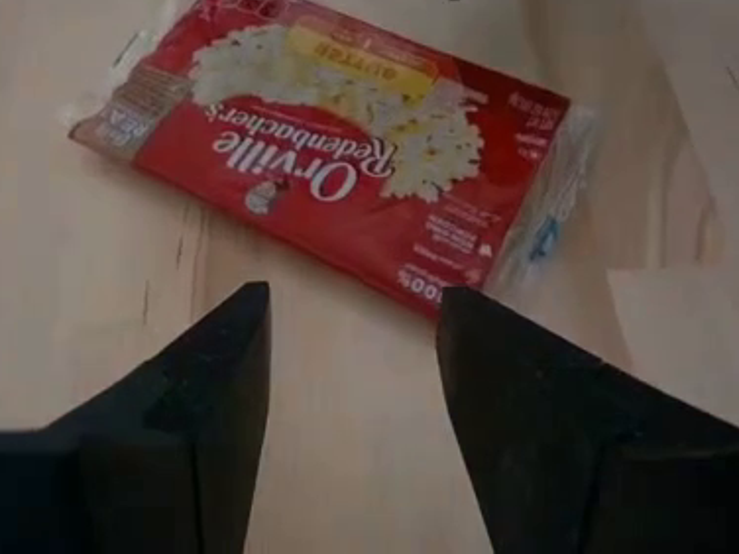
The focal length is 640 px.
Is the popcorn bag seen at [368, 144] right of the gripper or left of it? Right
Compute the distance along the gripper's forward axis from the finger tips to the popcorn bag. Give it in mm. 127 millimetres
